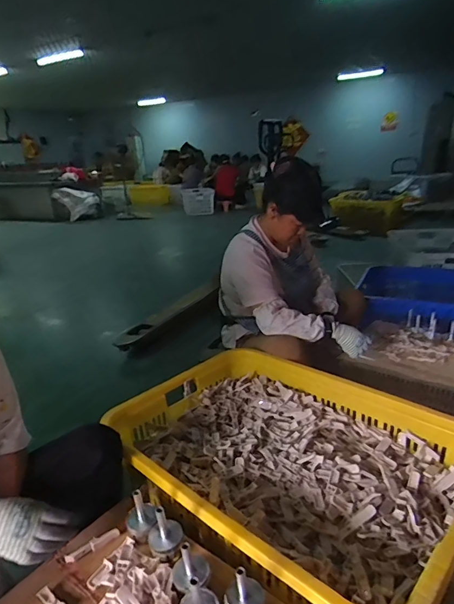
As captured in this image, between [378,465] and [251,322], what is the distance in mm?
701

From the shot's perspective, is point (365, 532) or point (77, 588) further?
point (365, 532)

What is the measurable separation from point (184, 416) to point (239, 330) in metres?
0.491

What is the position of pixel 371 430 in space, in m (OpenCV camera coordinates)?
(0.395, 0.352, 1.106)

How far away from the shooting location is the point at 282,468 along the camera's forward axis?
0.966 metres

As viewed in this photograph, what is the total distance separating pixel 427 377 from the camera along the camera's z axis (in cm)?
135.4

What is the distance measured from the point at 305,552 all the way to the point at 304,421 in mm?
385

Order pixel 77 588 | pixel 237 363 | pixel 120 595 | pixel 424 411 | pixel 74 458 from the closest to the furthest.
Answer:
pixel 120 595
pixel 77 588
pixel 74 458
pixel 424 411
pixel 237 363

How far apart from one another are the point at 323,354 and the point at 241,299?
0.361m

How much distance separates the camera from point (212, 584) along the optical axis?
0.705 metres

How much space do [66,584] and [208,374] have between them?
0.742 meters

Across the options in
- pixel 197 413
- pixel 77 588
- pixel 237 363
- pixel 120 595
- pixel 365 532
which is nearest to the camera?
pixel 120 595

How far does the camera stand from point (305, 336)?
1.362 m

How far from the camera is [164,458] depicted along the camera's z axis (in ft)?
3.398

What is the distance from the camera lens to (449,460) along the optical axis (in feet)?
3.227

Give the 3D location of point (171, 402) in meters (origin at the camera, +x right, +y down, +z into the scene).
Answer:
(-0.167, 0.306, 1.233)

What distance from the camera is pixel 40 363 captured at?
7.204ft

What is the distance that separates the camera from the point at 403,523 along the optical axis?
32.49 inches

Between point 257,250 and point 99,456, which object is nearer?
point 99,456

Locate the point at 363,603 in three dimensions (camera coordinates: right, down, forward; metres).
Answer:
(0.240, 0.529, 0.689)

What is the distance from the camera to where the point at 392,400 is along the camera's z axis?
106.3cm

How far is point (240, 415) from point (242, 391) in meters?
0.093

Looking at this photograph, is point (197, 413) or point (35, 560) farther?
point (197, 413)
